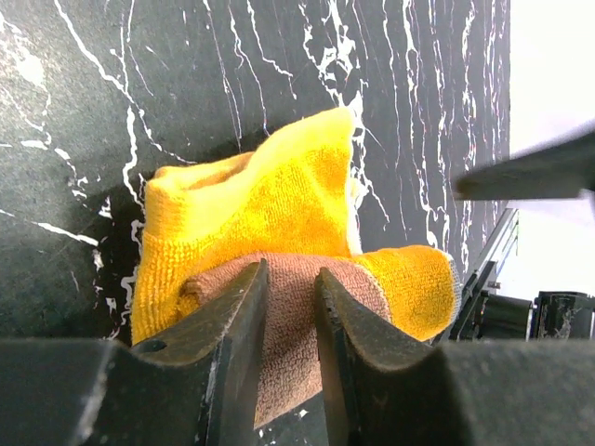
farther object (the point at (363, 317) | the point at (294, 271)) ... The point at (294, 271).
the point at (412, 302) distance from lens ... 17.1 cm.
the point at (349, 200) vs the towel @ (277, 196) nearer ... The towel @ (277, 196).
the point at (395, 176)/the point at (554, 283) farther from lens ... The point at (554, 283).
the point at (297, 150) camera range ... 15.5 cm.
